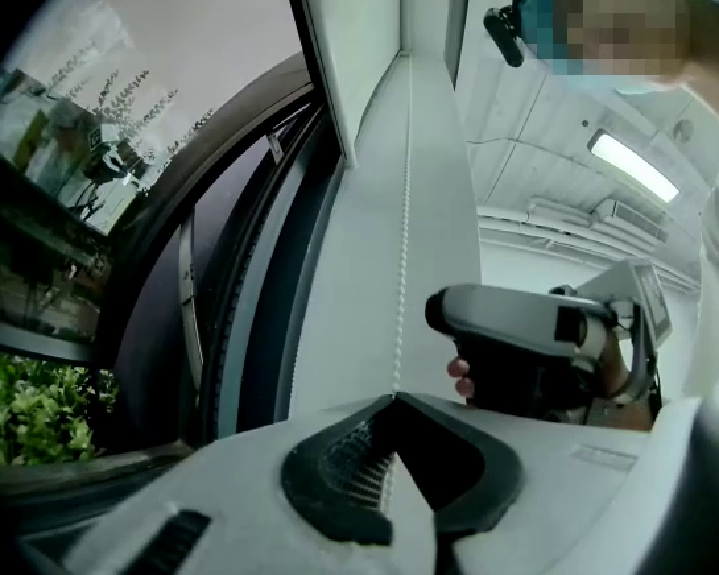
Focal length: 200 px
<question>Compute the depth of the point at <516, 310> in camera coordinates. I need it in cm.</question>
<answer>around 8.8 cm</answer>
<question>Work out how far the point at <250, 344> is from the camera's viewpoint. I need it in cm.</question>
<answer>around 22.2 cm</answer>
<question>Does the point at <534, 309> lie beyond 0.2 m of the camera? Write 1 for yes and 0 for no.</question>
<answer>0</answer>
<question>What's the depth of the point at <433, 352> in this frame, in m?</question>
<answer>around 0.211 m</answer>
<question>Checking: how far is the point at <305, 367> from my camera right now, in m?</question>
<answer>around 0.236 m</answer>
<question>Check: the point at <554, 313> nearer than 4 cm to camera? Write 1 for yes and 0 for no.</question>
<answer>0</answer>
